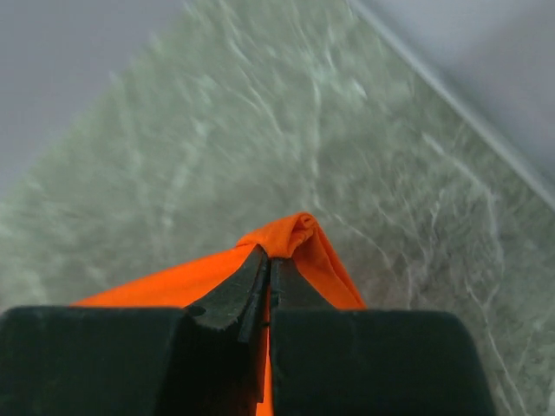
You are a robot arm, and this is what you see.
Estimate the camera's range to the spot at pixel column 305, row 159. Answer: About 16.5 in from the camera.
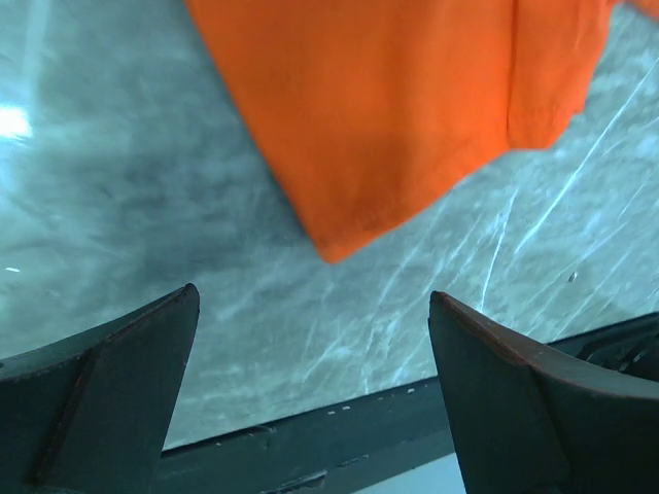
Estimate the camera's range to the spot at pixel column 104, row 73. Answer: About 4.8 in from the camera.
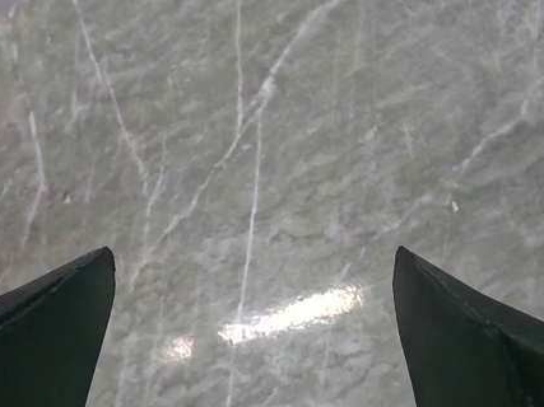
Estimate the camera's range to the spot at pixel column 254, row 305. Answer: About 15.3 in from the camera.
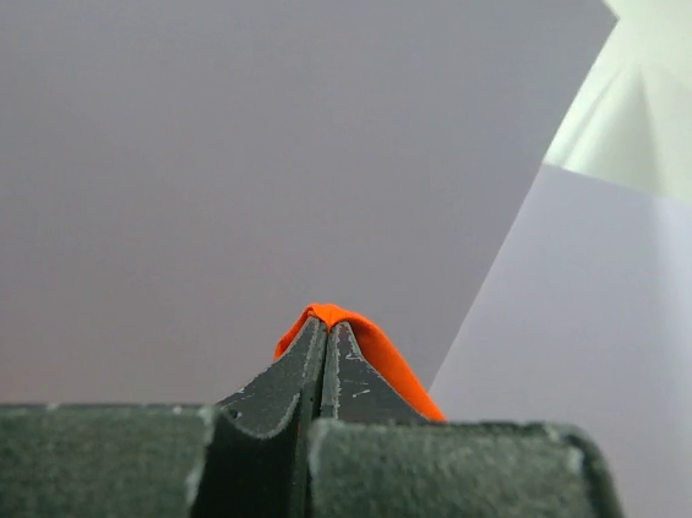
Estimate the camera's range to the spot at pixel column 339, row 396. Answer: About 3.3 in from the camera.
